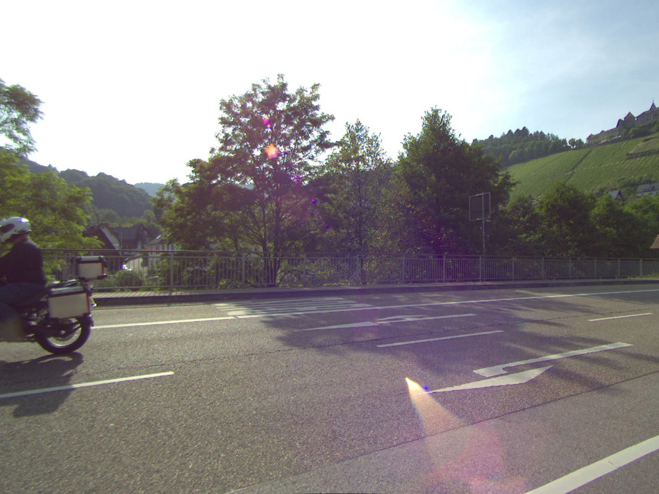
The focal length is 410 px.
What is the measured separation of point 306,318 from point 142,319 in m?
3.42

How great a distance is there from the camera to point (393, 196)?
2366 cm

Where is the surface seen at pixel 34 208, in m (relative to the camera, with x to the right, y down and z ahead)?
(-9.75, -1.23, 13.76)

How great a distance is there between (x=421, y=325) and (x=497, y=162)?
93.0ft

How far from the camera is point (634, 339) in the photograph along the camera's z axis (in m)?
6.98

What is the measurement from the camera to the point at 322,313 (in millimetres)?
9084

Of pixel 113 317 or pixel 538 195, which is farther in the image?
pixel 538 195

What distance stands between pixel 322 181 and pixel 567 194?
4033cm

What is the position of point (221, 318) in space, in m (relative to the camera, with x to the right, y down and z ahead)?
(-2.20, 1.40, 8.34)

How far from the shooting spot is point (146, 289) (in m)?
5.92

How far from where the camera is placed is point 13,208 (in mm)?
14417

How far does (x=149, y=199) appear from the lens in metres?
20.6

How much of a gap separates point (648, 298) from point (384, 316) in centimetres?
1030

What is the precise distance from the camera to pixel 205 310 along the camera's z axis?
9.14 m

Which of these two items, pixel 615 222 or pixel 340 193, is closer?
pixel 340 193

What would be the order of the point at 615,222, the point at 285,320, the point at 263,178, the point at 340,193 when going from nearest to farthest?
the point at 285,320 → the point at 263,178 → the point at 340,193 → the point at 615,222

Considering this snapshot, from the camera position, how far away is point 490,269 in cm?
2371

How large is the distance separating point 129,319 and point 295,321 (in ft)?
10.2

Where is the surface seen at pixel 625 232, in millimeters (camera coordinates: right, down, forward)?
(39627, -1897, 53092)

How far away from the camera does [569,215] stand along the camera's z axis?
46.9 metres

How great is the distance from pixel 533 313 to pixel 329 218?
1042 cm

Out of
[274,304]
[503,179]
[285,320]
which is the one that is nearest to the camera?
[285,320]

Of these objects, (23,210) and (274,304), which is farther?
(23,210)
